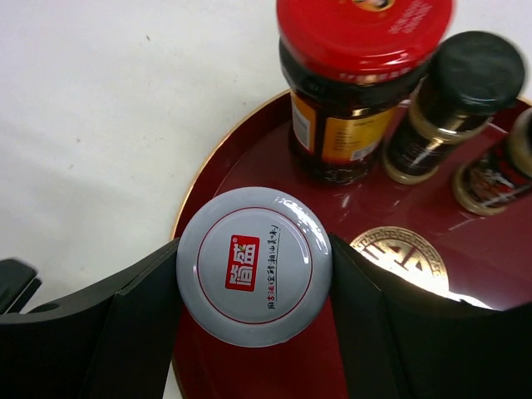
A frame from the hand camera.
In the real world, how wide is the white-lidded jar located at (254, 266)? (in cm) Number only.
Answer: 5.9
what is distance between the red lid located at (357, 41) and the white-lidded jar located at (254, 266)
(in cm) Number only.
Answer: 8.8
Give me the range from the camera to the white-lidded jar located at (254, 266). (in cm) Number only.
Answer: 11.8
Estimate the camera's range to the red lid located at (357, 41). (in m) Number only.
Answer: 0.114
